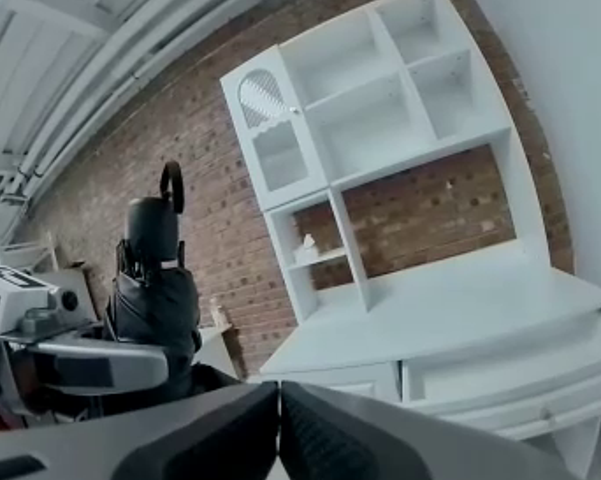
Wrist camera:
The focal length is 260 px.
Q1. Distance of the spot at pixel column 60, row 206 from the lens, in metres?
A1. About 2.241 m.

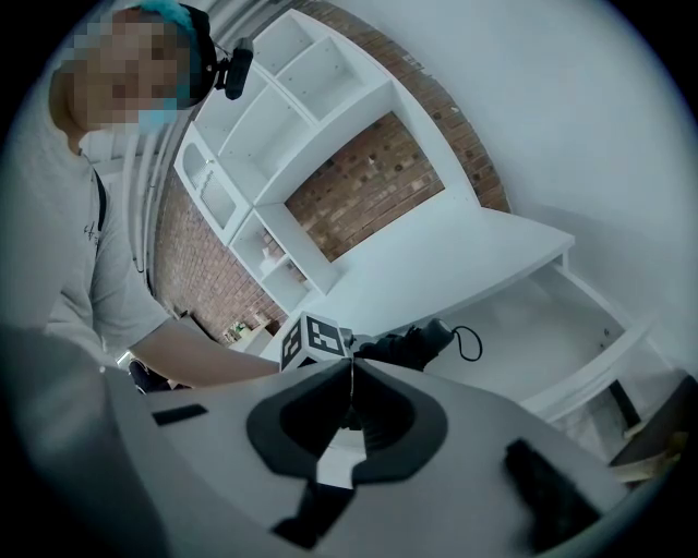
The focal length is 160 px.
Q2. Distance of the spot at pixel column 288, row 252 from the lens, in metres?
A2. About 0.699 m.

